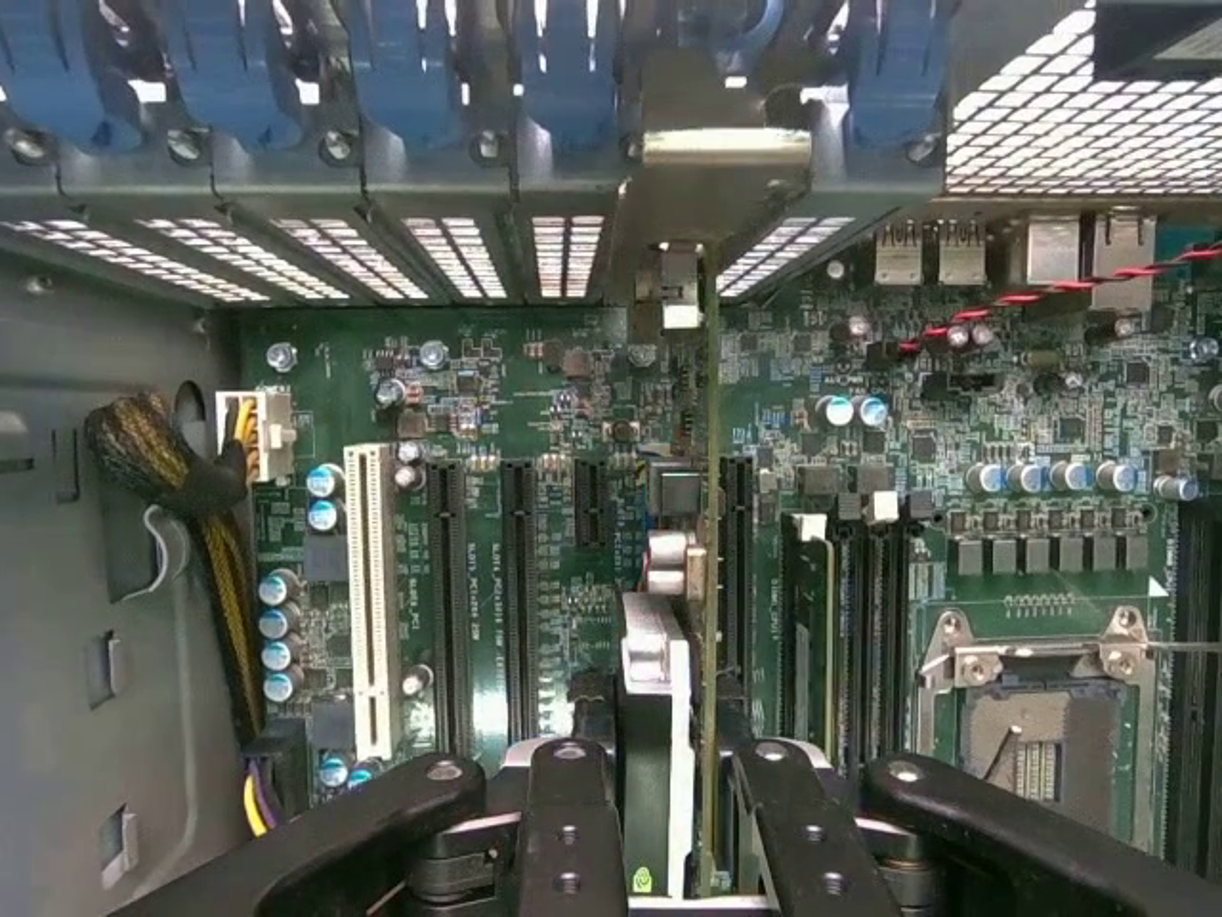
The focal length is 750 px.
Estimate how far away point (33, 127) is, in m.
0.10
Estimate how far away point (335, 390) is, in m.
0.21
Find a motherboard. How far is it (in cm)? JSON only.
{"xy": [948, 507], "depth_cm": 22.3}
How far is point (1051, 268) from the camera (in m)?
0.19
